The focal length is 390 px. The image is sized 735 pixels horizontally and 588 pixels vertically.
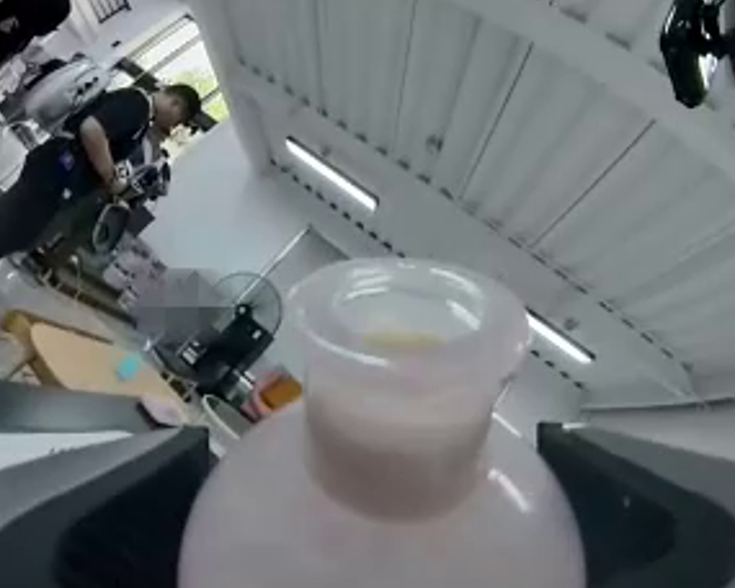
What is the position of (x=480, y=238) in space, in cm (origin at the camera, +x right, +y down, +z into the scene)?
(98.2, -46.9, 325.9)

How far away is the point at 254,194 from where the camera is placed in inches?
208.26

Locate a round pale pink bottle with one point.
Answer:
[380,517]

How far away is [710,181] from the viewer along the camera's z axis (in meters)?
1.557

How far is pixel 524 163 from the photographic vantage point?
94.23 inches

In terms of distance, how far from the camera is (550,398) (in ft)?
15.899

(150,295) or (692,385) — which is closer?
(692,385)

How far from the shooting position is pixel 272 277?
513.3 centimetres

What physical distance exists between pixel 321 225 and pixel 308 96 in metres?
2.097

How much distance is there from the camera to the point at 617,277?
265.5 cm

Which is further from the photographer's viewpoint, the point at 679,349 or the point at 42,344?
the point at 679,349

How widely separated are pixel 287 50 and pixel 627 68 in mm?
2715

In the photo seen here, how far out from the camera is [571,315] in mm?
3314

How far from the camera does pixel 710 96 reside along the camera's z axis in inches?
48.38

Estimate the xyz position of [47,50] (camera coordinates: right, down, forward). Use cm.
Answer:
(-622.8, -448.8, 534.8)

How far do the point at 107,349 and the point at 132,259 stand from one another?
299.7 centimetres

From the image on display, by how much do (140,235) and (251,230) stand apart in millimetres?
1613
